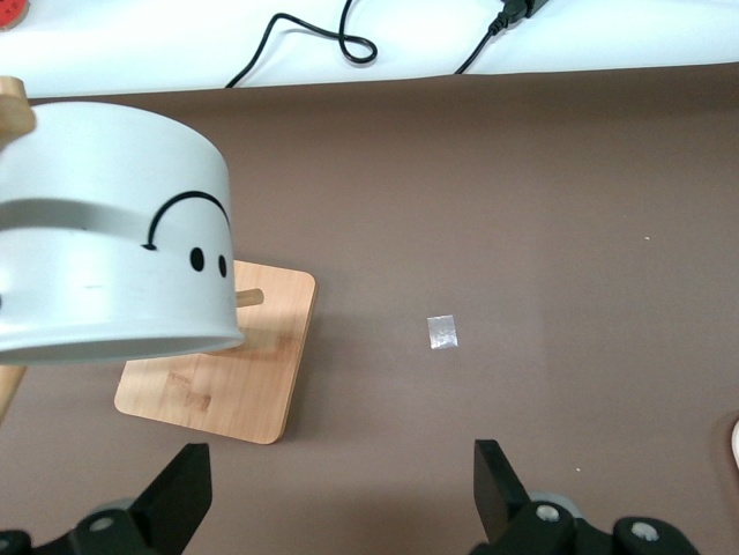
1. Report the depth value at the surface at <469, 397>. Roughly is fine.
398 millimetres
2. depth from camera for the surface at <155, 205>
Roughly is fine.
154 millimetres
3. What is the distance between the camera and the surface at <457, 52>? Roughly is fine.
508 millimetres
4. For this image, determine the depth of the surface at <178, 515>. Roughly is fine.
126 millimetres
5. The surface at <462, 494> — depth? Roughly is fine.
377 millimetres
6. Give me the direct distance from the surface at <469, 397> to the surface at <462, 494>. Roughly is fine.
81 millimetres
